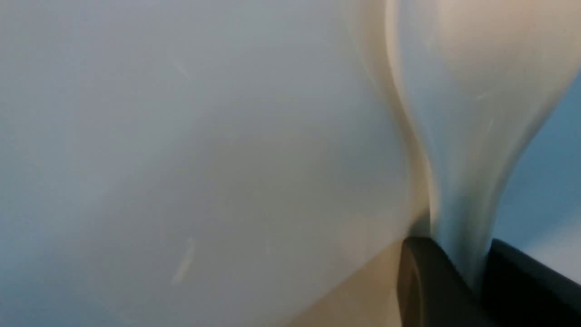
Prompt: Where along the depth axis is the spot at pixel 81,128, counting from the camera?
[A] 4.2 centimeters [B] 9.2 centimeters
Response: B

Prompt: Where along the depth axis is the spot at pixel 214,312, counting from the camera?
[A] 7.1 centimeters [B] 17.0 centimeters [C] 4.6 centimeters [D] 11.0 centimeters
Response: D

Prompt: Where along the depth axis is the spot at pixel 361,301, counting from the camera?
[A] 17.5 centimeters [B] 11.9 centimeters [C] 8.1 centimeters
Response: B

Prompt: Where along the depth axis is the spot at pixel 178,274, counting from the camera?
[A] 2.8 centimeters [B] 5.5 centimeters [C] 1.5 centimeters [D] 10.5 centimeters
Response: D

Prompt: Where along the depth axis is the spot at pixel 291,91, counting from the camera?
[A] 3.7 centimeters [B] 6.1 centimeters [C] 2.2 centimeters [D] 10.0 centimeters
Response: D

